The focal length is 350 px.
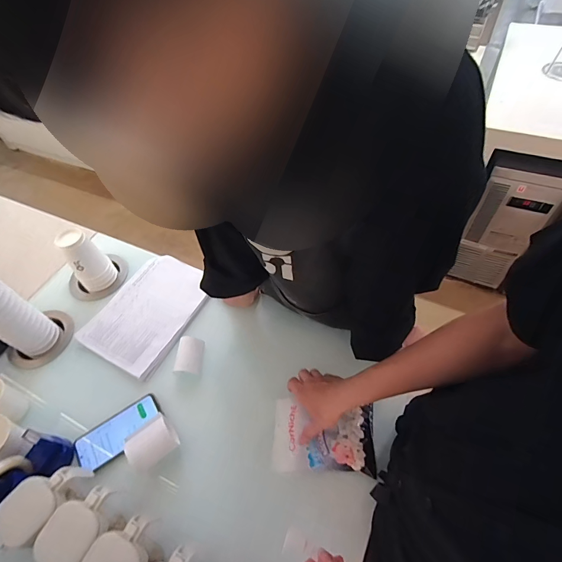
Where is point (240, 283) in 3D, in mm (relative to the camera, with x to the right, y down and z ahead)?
(-79, 5, 676)

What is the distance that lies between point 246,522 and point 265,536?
0.05 meters

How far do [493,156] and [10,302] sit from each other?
1428mm

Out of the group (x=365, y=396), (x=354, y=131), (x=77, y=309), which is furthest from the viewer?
(x=77, y=309)

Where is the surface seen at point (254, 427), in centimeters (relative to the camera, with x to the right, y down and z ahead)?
(-6.0, 32.8, 77.7)

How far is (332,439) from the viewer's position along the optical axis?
623 millimetres

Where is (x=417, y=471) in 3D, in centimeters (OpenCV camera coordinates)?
(15.5, 21.6, 39.2)

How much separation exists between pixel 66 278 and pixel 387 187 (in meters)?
0.79

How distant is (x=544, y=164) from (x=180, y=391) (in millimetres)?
1292

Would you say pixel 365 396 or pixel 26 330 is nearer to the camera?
pixel 365 396

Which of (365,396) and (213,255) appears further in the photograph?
(213,255)

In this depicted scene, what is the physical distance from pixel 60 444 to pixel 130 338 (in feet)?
0.77

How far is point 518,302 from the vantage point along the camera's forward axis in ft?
1.29

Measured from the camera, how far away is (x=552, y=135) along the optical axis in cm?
108.2

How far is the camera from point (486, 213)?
1343 mm

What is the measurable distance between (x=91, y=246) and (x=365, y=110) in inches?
27.55

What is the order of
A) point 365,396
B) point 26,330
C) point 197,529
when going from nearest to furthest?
point 365,396, point 197,529, point 26,330

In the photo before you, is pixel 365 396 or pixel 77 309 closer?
pixel 365 396

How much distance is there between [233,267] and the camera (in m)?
0.63

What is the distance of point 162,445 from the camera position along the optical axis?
2.015 feet

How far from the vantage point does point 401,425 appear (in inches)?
21.93

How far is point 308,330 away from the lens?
81.7cm

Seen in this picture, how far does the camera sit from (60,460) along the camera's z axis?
63.4cm
